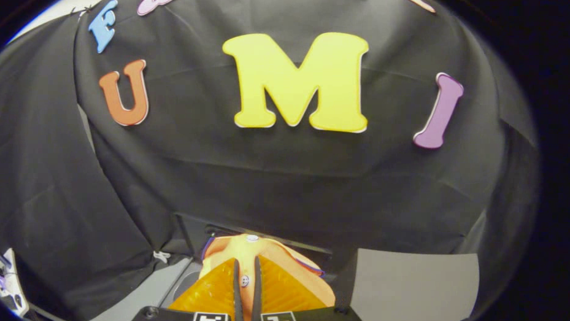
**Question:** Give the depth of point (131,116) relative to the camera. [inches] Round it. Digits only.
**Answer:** 22

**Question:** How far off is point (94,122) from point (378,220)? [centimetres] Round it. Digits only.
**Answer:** 135

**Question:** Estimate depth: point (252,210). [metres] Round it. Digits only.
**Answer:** 0.77

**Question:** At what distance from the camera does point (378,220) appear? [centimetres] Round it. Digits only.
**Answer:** 68

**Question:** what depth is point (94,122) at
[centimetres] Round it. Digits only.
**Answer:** 58

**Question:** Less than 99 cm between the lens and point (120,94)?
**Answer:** yes

